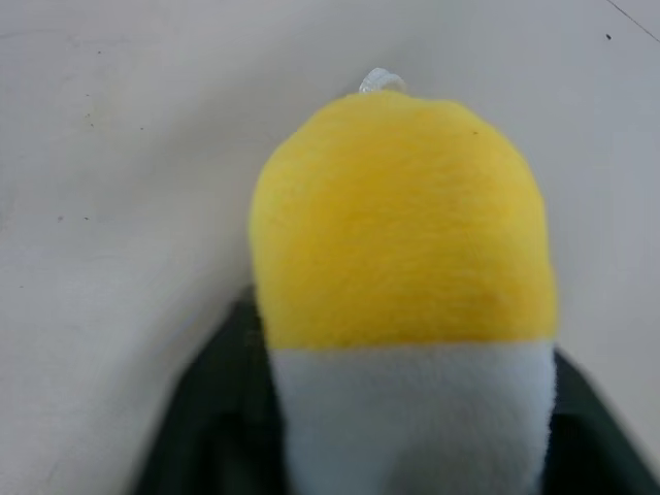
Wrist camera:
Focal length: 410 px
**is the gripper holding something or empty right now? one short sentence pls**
It looks like it's holding a soft, fuzzy object between its dark fingers.

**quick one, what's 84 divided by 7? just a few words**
It's 12.

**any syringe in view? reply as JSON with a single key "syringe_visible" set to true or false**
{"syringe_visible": false}

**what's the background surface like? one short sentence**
It's a plain, pale greyish surface with a few small dark specks.

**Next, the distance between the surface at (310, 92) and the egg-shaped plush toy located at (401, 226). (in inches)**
2.9 inches.

